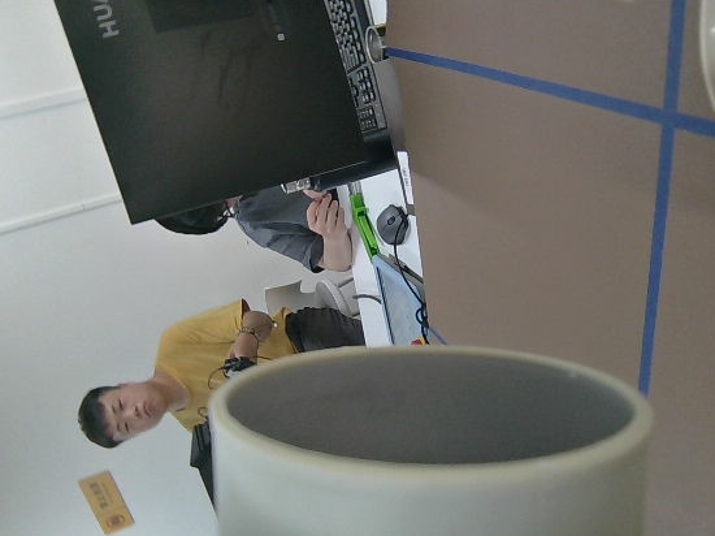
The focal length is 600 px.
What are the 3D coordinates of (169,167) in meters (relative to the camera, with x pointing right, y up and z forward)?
(-0.228, 0.122, 0.732)

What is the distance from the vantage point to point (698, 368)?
41.5 centimetres

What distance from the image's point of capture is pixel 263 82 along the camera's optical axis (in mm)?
765

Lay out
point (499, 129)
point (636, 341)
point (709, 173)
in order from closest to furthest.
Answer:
point (709, 173)
point (636, 341)
point (499, 129)

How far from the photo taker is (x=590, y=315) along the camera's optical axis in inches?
20.23

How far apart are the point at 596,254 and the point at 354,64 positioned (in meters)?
0.630

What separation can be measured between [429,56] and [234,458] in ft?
1.960

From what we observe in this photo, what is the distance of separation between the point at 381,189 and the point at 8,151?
1808 mm

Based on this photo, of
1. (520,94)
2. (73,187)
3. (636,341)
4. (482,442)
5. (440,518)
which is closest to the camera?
(440,518)

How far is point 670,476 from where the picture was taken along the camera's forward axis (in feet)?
1.576

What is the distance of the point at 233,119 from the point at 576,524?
72.7 centimetres

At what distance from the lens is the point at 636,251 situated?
1.433 feet

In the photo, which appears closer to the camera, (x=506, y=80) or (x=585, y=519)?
(x=585, y=519)

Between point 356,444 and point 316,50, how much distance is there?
0.717m

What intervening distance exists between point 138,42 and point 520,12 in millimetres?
466

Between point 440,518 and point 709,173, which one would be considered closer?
point 440,518

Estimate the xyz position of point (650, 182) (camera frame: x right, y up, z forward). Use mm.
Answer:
(198, 58, 404)

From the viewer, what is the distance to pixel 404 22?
657mm

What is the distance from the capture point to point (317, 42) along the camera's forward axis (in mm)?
786

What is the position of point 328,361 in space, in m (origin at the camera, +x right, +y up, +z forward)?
(-0.007, -0.023, 0.148)

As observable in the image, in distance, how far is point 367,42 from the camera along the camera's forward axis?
90.5 centimetres

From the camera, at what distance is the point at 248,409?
0.134m

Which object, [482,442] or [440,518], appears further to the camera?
[482,442]
